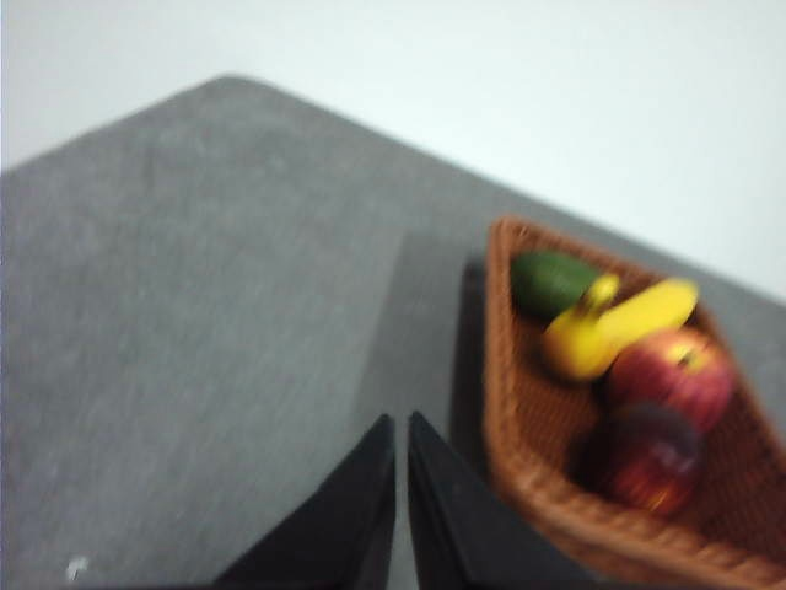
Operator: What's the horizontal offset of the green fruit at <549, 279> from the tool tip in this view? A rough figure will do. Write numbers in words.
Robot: Four inches to the right
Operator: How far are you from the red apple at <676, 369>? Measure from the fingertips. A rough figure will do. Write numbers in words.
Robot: Eleven inches
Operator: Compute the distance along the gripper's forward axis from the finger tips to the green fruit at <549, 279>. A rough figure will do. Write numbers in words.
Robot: Twelve inches
